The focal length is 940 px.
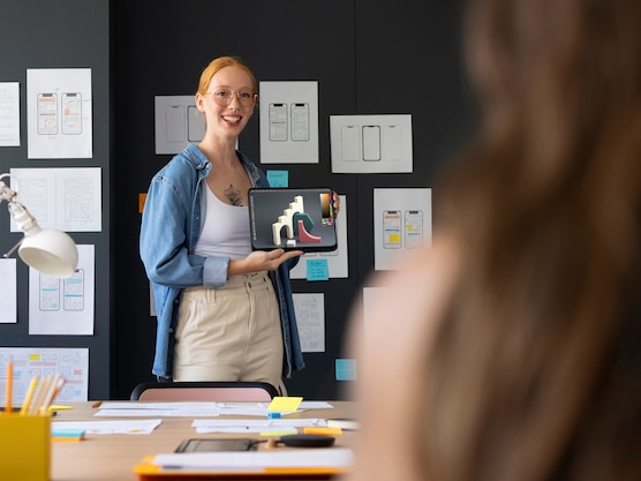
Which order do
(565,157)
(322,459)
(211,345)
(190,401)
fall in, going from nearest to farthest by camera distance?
(565,157)
(322,459)
(190,401)
(211,345)

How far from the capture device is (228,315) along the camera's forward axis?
3.41m

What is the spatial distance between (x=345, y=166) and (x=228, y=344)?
1.74m

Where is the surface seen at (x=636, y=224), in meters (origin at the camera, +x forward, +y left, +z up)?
(0.43, -0.14, 0.01)

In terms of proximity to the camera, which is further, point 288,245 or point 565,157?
point 288,245

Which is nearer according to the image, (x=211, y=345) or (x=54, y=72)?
(x=211, y=345)

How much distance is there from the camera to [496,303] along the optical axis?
1.40 feet

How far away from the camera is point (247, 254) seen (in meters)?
3.50

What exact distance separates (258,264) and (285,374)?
1.61 feet

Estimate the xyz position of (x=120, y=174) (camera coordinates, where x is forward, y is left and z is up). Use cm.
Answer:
(483, 103, 34)

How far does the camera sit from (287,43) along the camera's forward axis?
4.90 metres

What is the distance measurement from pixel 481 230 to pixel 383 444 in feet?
0.39

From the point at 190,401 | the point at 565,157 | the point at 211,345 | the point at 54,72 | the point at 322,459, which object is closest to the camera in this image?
the point at 565,157

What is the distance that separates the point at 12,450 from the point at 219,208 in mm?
2094

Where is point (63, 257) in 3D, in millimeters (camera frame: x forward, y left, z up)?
(2324, 633, -43)

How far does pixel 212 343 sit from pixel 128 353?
1.53 meters

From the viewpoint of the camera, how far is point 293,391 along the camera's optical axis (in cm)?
482

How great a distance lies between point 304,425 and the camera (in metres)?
2.12

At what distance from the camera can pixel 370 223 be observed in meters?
4.91

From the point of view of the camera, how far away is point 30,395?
1.59 m

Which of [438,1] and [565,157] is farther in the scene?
[438,1]

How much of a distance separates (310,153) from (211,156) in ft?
4.28

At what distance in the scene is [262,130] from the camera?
486cm
